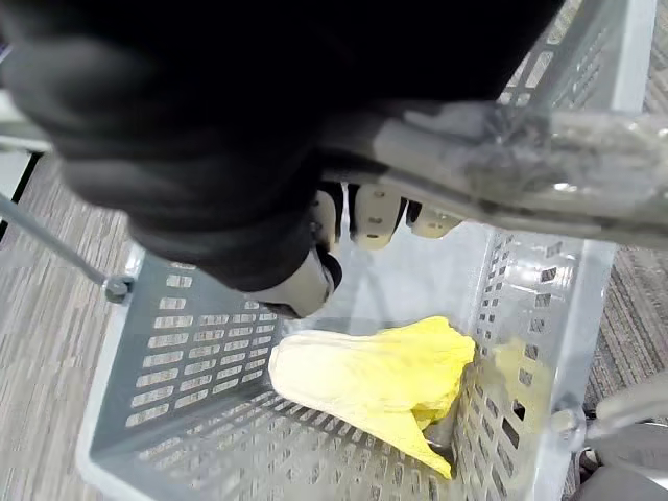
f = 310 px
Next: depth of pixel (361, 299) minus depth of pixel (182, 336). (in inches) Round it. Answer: ~4 in.
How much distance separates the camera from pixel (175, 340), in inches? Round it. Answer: ~10 in.
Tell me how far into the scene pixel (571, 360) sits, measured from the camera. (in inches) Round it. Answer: ~5 in.
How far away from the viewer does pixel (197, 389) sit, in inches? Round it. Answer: ~11 in.
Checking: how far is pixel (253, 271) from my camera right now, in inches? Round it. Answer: ~3 in.
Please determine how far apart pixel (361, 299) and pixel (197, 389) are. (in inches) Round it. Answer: ~8 in.
